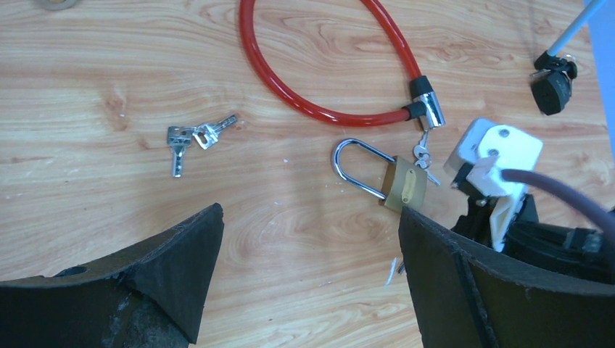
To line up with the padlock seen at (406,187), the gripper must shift right.
